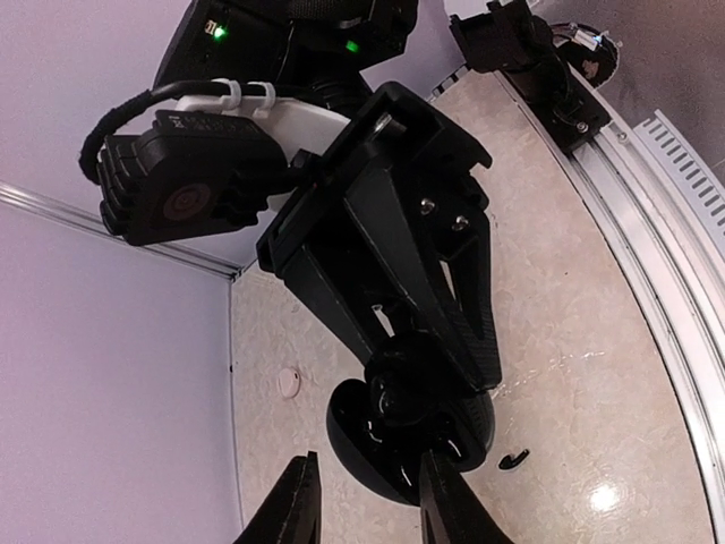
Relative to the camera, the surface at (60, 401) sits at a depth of 53.0 centimetres.
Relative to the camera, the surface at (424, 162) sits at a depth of 14.6 centimetres.
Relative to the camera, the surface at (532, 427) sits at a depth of 33.5 centimetres.
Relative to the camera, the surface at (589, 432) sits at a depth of 29.4 centimetres.
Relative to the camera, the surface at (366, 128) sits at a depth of 14.3 centimetres.
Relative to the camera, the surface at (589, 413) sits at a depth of 30.0 centimetres.
